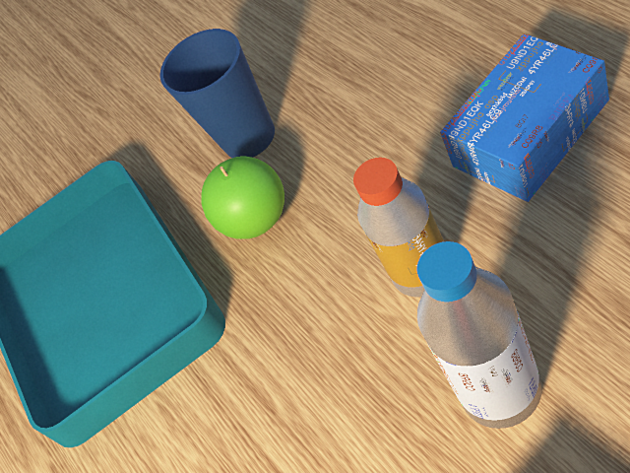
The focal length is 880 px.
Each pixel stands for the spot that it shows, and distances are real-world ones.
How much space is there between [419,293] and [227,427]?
0.568 feet

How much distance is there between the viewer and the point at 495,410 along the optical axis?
1.814ft

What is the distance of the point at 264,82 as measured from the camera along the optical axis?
84.5cm

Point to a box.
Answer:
[526, 115]

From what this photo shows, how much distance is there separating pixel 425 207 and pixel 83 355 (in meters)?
0.324

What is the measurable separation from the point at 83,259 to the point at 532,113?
0.413 m

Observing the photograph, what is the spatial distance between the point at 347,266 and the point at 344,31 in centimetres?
26.9

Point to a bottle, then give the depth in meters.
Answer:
(476, 337), 0.483 meters

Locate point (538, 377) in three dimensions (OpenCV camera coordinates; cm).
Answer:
(14.6, 9.2, 57.1)

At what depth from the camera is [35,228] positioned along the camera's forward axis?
32.14 inches

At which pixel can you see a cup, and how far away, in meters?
[223, 100], 0.726 meters

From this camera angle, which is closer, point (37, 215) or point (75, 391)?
point (75, 391)

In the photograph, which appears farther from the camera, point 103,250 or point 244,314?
point 103,250

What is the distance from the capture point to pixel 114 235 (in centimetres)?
79.9

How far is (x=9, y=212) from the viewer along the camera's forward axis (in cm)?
87.1

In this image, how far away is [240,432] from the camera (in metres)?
0.645

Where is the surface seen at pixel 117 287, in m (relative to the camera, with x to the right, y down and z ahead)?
(-0.170, 0.044, 0.762)

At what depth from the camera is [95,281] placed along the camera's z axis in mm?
775

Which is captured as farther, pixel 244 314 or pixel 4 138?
pixel 4 138

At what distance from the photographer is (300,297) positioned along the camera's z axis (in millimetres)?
692
